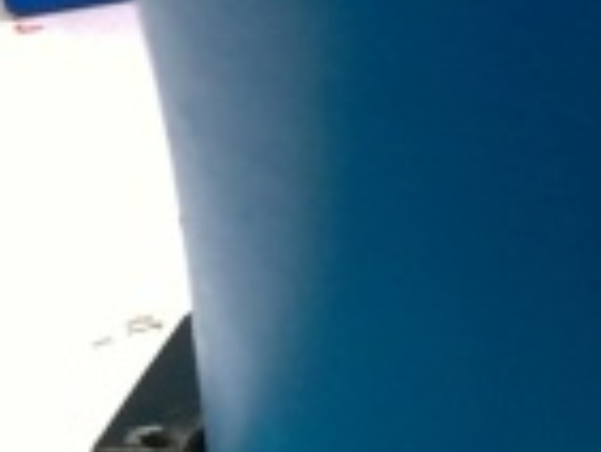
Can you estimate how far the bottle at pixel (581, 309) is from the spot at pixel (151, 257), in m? Roughly 0.197 meters in a straight line.
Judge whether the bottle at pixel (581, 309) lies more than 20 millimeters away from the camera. Yep.
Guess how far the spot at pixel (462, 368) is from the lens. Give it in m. Roughly 0.049 meters from the viewpoint.
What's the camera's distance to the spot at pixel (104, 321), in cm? Depth: 21.8 centimeters.
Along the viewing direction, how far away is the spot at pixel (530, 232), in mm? I'd say 44 millimeters.
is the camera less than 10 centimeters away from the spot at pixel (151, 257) Nope.
